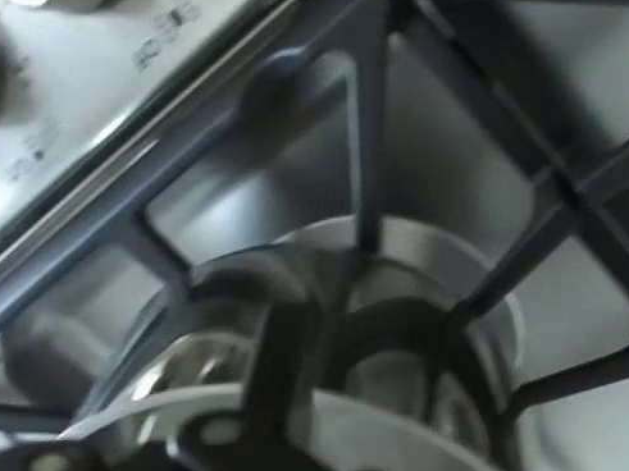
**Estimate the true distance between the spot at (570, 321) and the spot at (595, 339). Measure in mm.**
13 millimeters

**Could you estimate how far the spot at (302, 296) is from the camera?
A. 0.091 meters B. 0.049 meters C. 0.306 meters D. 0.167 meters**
C

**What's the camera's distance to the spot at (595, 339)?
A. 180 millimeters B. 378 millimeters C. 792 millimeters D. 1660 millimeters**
B

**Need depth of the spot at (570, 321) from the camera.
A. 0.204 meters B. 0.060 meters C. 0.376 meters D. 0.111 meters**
C

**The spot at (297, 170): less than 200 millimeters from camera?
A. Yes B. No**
B

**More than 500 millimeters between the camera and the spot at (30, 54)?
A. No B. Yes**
A

